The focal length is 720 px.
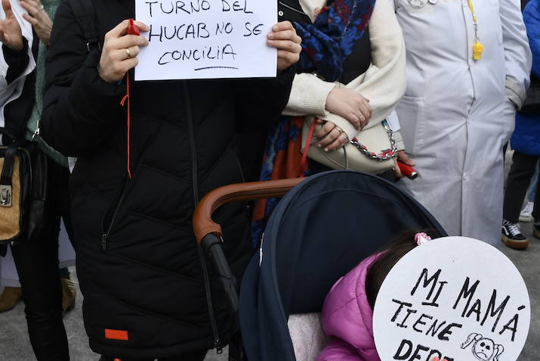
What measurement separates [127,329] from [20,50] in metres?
1.12

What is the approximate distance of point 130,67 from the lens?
5.61 ft

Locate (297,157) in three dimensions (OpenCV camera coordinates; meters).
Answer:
(0.10, -0.09, 2.58)

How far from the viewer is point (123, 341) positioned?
2.09 m

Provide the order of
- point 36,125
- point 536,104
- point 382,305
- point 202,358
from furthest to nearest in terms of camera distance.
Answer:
point 536,104
point 36,125
point 202,358
point 382,305

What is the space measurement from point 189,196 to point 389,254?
24.8 inches

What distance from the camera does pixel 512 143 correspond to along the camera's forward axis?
5.24 metres

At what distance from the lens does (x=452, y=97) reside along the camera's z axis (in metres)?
3.00

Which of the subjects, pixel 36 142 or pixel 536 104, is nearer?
pixel 36 142

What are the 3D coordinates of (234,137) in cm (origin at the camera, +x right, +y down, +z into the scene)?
(-11, -13, 219)

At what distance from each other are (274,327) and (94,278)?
2.55 ft

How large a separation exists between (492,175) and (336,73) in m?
1.02

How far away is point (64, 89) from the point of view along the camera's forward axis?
1.96 m

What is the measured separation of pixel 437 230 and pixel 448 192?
1266mm

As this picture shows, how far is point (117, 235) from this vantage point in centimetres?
204

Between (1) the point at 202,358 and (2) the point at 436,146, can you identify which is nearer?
(1) the point at 202,358

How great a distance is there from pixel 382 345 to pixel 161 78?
0.81 m

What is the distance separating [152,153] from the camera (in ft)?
6.59

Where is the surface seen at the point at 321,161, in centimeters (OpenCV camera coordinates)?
(19, -7, 259)

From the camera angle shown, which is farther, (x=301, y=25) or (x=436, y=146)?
(x=436, y=146)

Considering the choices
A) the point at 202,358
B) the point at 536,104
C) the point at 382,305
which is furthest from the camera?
the point at 536,104

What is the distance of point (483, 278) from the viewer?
152cm

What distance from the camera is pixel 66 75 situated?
201cm
